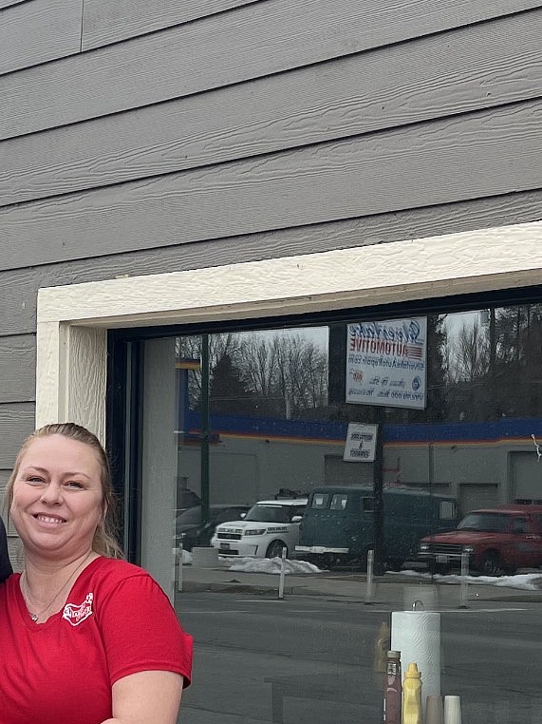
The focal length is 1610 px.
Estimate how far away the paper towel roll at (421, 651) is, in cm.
358.4
